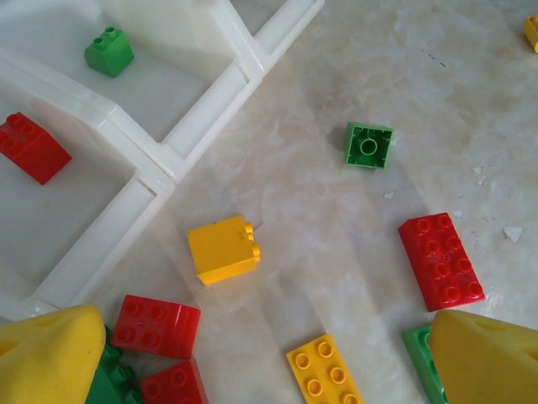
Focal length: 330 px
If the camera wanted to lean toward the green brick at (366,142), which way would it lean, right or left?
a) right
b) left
a
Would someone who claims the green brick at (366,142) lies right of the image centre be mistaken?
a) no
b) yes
a
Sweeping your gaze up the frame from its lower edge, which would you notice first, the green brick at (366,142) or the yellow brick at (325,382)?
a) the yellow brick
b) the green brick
a
